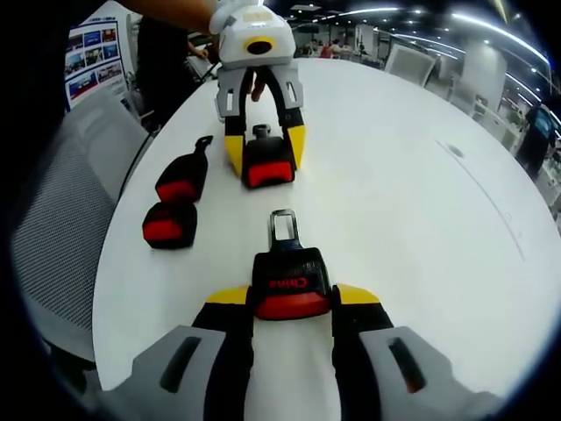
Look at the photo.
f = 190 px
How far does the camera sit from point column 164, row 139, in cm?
Point column 164, row 139 sits about 33.0 centimeters away.
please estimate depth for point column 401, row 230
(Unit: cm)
Looks like 15.1 centimeters.
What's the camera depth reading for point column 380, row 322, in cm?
Point column 380, row 322 sits about 6.2 centimeters away.
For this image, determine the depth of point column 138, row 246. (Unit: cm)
That's 15.8 centimeters.
